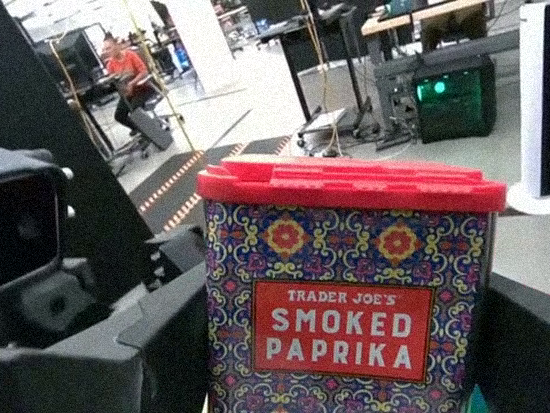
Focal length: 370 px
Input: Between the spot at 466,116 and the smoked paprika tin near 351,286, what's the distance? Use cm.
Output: 286
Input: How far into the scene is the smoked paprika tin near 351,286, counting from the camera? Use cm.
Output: 8
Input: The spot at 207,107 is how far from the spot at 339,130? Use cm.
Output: 233
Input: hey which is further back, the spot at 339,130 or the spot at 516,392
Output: spot at 339,130
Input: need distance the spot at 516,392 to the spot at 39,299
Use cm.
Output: 17
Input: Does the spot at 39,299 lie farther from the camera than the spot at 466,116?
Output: No
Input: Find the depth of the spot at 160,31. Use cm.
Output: 458
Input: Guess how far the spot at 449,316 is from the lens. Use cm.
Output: 8
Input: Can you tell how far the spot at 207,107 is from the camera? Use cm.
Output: 492
